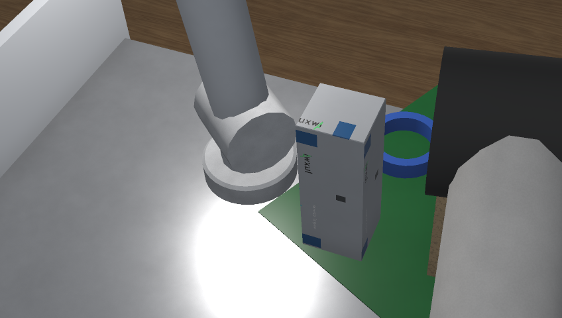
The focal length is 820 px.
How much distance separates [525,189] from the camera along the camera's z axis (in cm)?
39.7

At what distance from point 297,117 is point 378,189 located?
234mm

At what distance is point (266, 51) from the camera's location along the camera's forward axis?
7.320 ft

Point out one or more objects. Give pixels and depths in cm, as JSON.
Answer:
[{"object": "box", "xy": [340, 169], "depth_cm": 86.8}]

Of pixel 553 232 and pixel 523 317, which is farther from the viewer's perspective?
pixel 553 232

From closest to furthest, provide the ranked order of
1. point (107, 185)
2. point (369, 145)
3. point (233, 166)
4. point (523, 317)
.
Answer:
point (523, 317), point (369, 145), point (233, 166), point (107, 185)

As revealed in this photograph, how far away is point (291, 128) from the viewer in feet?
3.236

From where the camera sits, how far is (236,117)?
95.5 cm

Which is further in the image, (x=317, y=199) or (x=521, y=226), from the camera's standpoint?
(x=317, y=199)

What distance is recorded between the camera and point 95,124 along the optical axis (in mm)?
1164

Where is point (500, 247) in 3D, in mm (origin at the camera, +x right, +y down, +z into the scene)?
(102, 41, 381)

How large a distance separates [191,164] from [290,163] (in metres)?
0.144

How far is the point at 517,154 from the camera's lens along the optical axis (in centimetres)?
40.8

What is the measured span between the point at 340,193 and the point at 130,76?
473 mm

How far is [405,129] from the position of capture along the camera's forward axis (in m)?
1.116

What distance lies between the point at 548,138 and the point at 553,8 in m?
2.023

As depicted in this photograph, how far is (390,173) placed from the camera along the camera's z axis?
1.060 m

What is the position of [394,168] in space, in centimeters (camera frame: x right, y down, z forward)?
(14.6, 1.2, 104.9)
